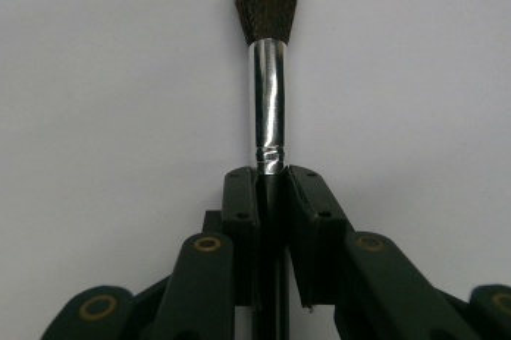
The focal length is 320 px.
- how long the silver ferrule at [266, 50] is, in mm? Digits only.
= 40
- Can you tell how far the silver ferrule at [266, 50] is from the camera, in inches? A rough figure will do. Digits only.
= 4
